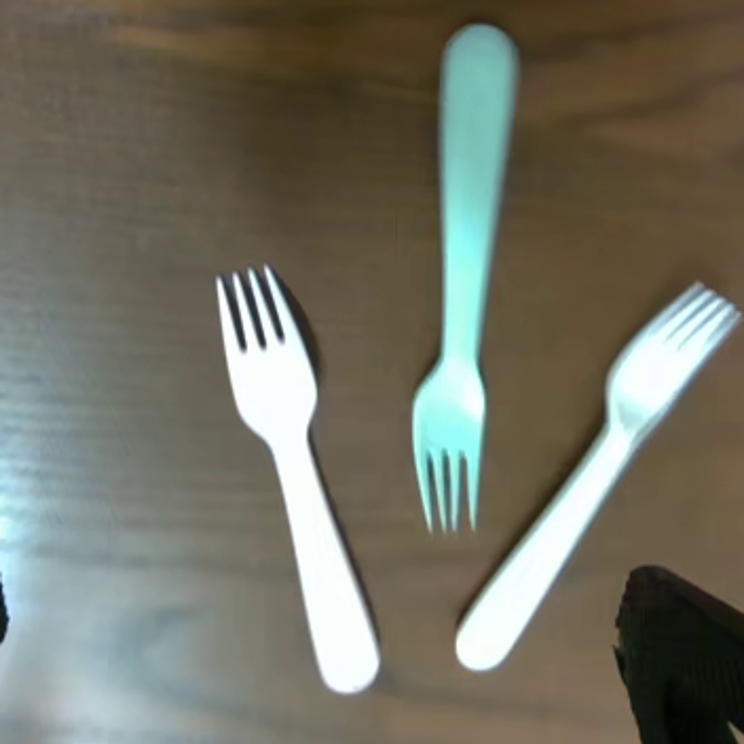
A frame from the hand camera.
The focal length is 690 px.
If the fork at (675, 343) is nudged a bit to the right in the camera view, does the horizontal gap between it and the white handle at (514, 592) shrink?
no
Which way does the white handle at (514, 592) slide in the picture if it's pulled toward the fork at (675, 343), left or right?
right
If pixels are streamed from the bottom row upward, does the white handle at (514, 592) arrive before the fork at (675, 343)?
yes
